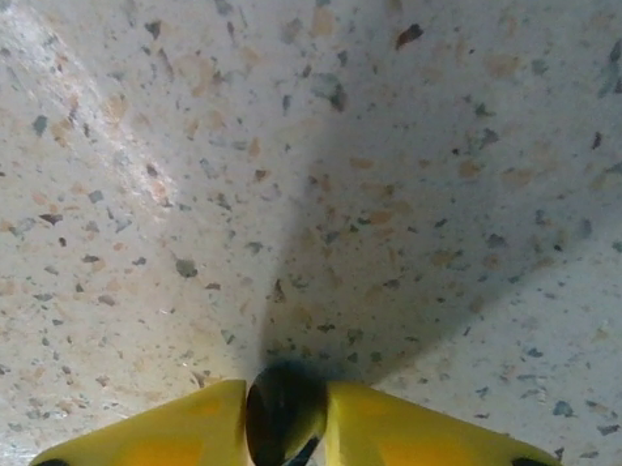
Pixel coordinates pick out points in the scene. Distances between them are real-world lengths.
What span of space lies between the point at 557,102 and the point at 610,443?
6.7 cm

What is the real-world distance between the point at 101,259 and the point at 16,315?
22 millimetres

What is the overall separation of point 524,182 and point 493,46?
20 mm

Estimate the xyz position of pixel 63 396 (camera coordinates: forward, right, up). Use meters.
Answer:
(0.098, -0.049, -0.032)

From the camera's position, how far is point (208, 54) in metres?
0.07

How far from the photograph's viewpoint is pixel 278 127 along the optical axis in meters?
0.07

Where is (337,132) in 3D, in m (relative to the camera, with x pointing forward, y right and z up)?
(0.071, 0.004, 0.014)

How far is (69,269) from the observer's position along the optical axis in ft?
0.27

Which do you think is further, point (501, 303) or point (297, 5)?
point (501, 303)

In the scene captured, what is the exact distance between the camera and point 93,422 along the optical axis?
0.333 ft

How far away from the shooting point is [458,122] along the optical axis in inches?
2.74

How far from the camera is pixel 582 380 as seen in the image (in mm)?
91

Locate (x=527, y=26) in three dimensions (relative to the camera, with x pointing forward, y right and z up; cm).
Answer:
(6.4, 2.7, 2.5)

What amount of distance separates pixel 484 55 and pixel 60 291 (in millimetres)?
76

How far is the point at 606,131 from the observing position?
7.0cm

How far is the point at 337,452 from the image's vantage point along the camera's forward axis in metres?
0.07

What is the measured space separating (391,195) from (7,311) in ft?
0.23

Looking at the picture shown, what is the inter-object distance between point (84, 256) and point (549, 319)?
7.6 cm

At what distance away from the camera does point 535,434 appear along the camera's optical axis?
98 mm

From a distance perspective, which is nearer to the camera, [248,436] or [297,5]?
[297,5]
